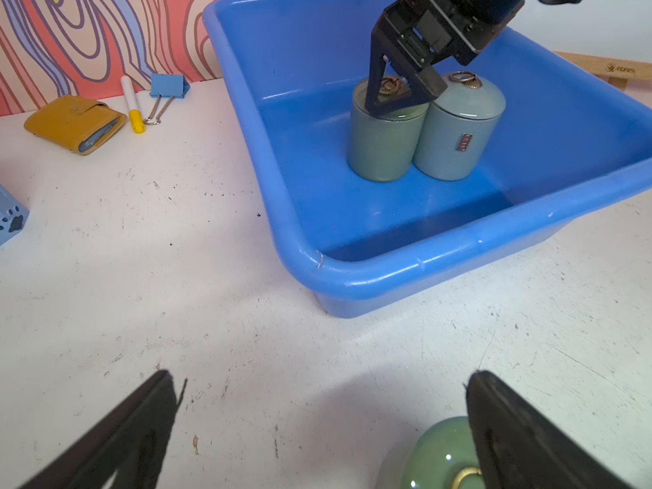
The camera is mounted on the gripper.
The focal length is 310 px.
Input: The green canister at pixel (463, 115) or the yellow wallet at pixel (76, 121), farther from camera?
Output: The yellow wallet
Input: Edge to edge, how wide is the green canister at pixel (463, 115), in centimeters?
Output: 7.1 cm
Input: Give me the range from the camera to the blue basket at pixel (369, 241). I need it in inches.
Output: 12.5 in
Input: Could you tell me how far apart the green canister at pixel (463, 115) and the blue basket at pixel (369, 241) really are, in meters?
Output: 0.148 m
